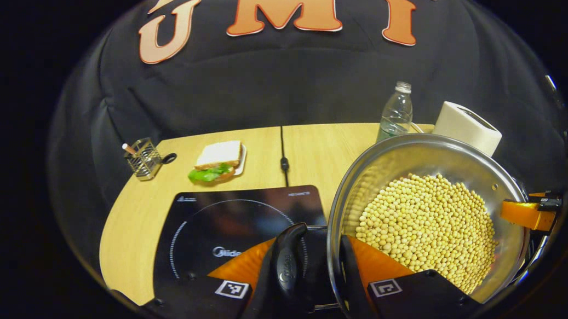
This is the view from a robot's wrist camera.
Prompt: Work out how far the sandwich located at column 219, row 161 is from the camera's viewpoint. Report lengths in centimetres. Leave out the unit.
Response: 34

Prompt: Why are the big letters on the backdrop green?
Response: They're orange, not green.

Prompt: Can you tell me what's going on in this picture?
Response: A metal pot full of pale, round beans is in front of a gripper, with a black cooktop, a sandwich and a bottle on a wooden table against a dark cloth backdrop.

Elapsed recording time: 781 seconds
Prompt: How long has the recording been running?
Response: The recording has been running for 781 seconds.

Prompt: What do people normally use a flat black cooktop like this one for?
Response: It is normally used for heating pots and pans to cook food.

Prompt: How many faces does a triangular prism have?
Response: A triangular prism has five faces.

